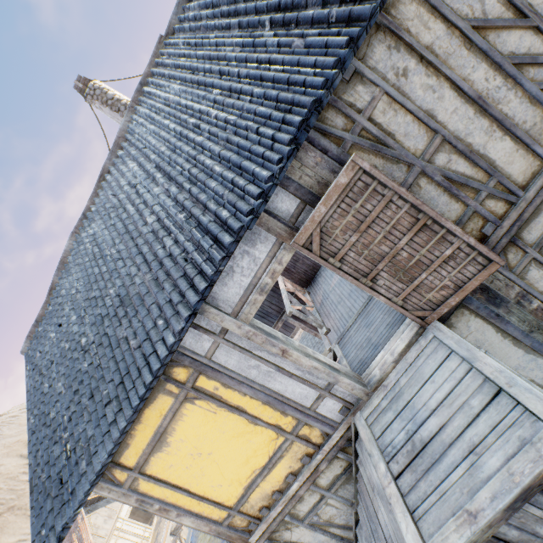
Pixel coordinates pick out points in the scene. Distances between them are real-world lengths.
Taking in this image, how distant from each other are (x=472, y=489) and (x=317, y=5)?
189 inches

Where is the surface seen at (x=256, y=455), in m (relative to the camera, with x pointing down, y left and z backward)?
(2.89, 0.23, -4.28)

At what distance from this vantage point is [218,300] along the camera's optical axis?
3.57 meters

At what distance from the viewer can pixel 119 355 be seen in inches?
145

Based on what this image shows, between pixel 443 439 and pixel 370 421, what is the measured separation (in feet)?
3.59

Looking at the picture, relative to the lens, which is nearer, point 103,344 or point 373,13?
point 373,13

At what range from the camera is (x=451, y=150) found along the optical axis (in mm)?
3215

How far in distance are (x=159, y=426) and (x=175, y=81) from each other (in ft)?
17.9

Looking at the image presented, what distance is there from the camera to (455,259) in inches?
126

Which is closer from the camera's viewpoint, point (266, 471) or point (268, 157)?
point (268, 157)

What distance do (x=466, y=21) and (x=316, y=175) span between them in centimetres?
215

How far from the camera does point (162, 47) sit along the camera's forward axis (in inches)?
203

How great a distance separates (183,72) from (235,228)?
3.44 meters

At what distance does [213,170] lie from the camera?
126 inches

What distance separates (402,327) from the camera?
4035 mm

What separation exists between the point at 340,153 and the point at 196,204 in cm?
182

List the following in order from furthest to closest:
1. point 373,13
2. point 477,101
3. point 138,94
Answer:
point 138,94, point 477,101, point 373,13

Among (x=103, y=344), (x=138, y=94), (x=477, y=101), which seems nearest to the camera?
(x=477, y=101)

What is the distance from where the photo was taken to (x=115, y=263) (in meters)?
4.50

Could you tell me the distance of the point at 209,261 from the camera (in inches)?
116

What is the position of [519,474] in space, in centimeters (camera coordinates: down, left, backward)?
(160, -195, -213)

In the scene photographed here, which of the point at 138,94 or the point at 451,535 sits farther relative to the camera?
the point at 138,94

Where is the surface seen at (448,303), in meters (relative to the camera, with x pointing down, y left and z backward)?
(0.41, -2.26, -3.47)
